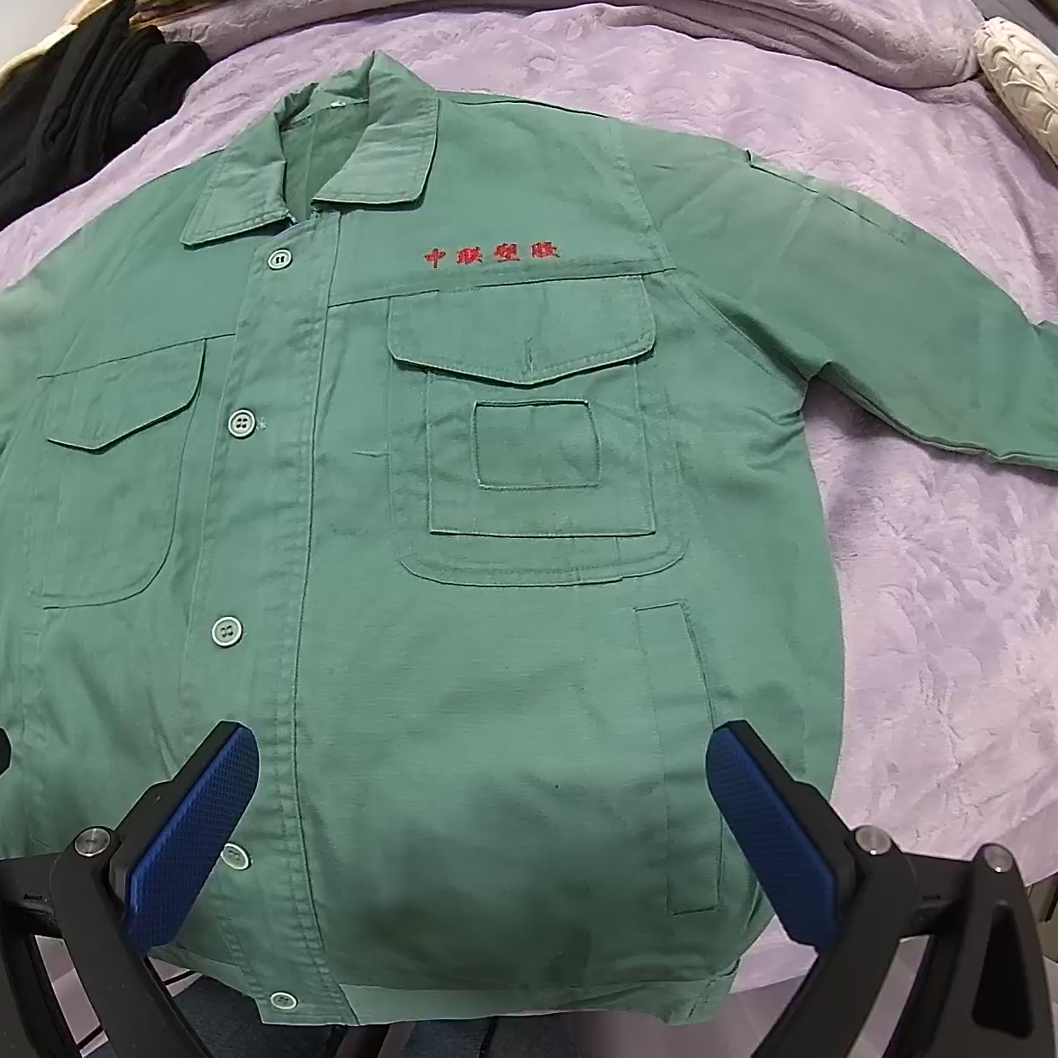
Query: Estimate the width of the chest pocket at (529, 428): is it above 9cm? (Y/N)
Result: Y.
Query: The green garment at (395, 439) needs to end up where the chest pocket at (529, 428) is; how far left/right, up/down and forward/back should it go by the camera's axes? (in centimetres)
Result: Right 5.9cm, up 0.4cm and back 0.4cm.
